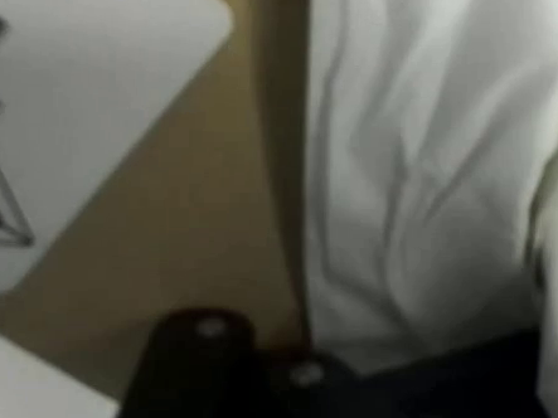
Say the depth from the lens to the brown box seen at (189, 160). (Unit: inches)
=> Approximately 5.1 inches.
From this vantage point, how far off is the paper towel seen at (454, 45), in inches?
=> 4.8 inches from the camera.
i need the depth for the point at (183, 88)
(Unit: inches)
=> It's roughly 4.9 inches from the lens.
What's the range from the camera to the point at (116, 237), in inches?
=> Close to 5.2 inches.
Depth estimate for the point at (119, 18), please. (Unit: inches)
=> 4.8 inches or so.
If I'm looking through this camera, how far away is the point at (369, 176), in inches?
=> Approximately 5.0 inches.
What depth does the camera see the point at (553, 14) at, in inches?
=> It's roughly 4.7 inches from the lens.
